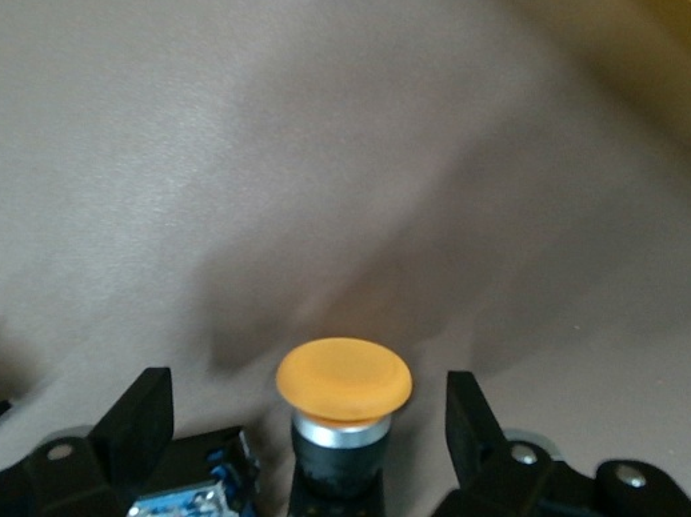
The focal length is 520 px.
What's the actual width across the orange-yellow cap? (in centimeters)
I'd put it at 3.8cm.
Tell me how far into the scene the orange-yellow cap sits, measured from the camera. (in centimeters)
About 14.4cm.
